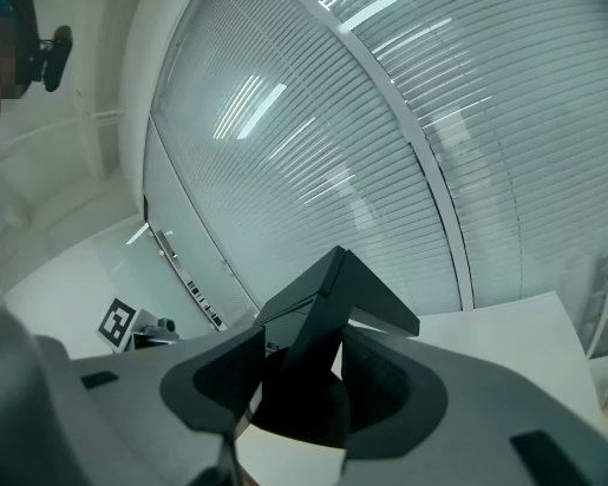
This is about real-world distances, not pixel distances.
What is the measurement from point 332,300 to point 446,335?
51.4cm

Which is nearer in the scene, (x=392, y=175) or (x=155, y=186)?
(x=392, y=175)

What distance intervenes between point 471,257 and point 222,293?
1552mm

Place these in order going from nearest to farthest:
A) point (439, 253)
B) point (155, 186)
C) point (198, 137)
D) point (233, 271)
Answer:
point (439, 253) < point (198, 137) < point (233, 271) < point (155, 186)

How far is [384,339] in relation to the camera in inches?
2.66

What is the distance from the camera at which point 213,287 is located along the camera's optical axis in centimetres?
146.6

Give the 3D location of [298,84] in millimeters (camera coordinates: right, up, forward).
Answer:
(-19, 437, 396)

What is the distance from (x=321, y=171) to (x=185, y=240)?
4.422 feet

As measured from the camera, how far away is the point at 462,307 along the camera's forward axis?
0.399m

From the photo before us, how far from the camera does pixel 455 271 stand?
402 mm

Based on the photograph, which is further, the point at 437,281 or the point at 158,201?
the point at 158,201

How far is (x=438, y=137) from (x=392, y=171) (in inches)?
5.22

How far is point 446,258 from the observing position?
0.403m

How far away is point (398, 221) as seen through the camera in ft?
1.442

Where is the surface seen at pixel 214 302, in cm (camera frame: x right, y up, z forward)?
(-93.5, -61.9, 169.9)

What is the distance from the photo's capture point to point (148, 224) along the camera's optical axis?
2.357 metres

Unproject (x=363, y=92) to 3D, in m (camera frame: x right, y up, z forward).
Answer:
(0.136, 0.355, 0.334)

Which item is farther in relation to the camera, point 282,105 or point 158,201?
point 158,201

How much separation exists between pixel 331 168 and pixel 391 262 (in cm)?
33.0

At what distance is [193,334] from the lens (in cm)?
240.3

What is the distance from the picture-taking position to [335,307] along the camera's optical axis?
0.095 meters

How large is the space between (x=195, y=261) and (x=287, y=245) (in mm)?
1153

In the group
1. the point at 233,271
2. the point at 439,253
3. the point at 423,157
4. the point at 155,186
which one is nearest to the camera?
the point at 423,157
